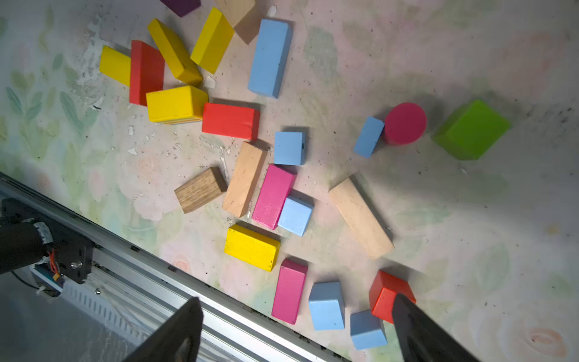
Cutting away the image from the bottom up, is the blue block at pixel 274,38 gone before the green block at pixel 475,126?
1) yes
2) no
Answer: 2
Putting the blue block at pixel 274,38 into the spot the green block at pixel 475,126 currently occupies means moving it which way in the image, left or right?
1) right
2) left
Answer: 1
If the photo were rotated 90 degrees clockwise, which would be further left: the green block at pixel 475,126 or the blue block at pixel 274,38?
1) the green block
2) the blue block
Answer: 1
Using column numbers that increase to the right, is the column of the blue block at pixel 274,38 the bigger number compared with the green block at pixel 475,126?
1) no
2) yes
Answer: 1
